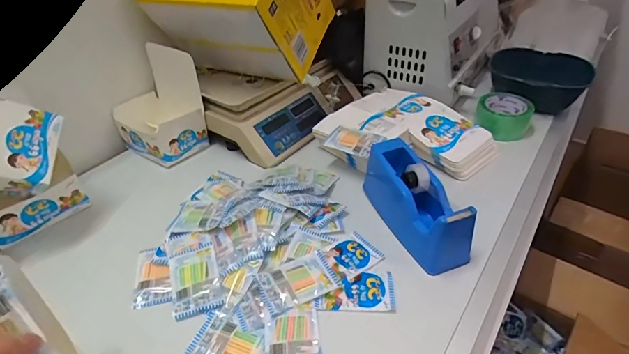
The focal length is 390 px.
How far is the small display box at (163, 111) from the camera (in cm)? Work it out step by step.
Opposite edges: (161, 45), (162, 166)
Actual span: about 23.3 cm
Span in pixels = sqrt((162 - 161)^2 + (166 - 45)^2) = 121 px
Depth = focal length * actual span / span in pixels = 390 * 23.3 / 121 = 75.1 cm
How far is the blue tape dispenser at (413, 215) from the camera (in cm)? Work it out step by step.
Opposite edges: (368, 157), (470, 260)
Actual span: about 21.2 cm
Span in pixels = sqrt((470 - 368)^2 + (260 - 157)^2) = 145 px
Depth = focal length * actual span / span in pixels = 390 * 21.2 / 145 = 57.0 cm
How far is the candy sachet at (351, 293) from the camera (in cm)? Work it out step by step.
Opposite edges: (315, 299), (395, 299)
Actual span: about 10.4 cm
Span in pixels = 395 - 315 = 80 px
Depth = focal length * actual span / span in pixels = 390 * 10.4 / 80 = 50.7 cm
